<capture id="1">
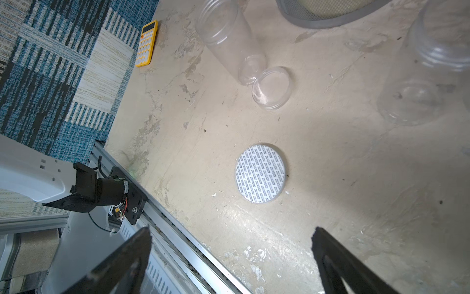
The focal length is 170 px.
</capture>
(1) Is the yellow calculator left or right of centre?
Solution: left
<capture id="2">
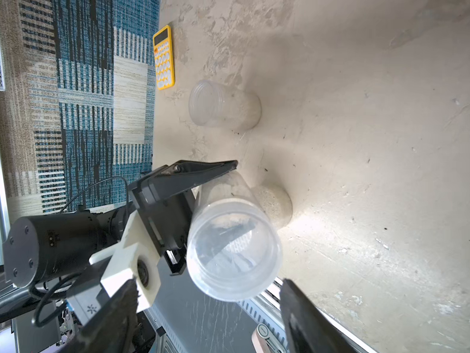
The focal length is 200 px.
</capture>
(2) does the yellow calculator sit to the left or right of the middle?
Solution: left
